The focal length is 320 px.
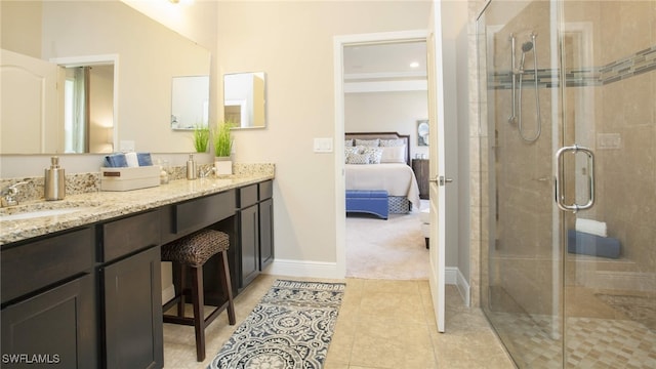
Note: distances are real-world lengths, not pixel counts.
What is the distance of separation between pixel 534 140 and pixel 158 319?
7.09 ft

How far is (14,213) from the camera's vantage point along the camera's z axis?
49.7 inches

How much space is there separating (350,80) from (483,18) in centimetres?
533

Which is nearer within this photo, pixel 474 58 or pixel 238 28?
pixel 474 58

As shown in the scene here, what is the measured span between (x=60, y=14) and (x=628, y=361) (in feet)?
10.7

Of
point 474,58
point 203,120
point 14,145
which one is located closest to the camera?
point 14,145

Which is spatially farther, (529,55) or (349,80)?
(349,80)

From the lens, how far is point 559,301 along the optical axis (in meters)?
1.65

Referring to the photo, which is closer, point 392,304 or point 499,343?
point 499,343

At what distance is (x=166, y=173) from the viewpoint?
2.23m

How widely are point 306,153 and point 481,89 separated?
1.44 meters

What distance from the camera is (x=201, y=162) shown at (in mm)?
2775

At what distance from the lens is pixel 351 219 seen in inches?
207

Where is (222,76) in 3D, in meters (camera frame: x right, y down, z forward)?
(-0.96, -0.99, 2.97)

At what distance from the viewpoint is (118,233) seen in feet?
3.92

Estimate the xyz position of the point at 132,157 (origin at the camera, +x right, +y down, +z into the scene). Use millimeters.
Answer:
(-1124, -156, 1863)

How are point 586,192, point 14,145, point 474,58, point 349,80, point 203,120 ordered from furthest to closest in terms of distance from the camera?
point 349,80, point 203,120, point 474,58, point 586,192, point 14,145

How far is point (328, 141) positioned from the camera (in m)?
2.81

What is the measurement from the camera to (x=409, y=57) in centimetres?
566

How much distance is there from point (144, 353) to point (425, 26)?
2.86 m

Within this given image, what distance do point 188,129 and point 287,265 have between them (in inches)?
56.7

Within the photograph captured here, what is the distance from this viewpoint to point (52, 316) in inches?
37.8

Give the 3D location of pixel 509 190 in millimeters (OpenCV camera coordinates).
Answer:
(1137, 35, 2023)
